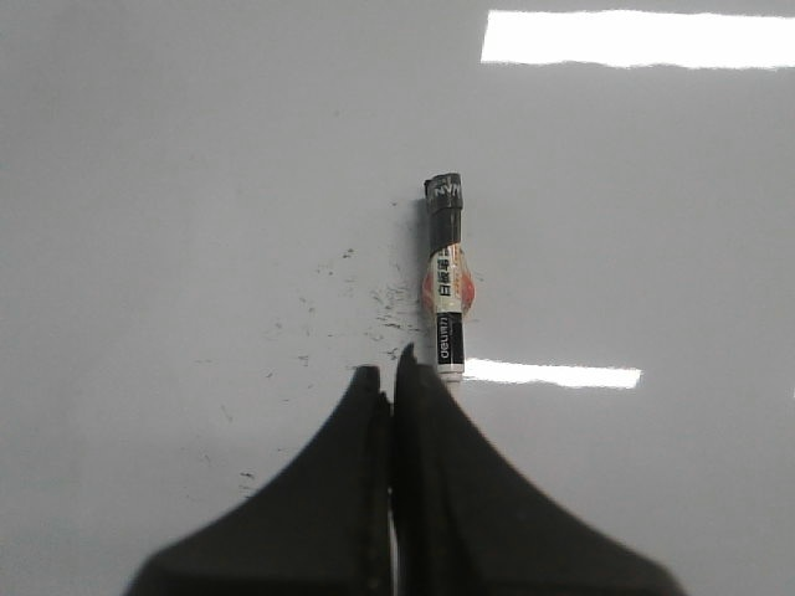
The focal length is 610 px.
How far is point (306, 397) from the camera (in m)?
0.34
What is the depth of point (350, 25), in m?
0.40
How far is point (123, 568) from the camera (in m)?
0.32
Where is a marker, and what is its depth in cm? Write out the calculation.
Pixel: (449, 288)
Endpoints: (424, 283), (472, 283)
Apparent size = 472 - 424 = 48 px
Actual size ≈ 2.7 cm
Distance from the camera = focal length × actual size / apparent size = 610 × 2.7 / 48 = 34.3 cm
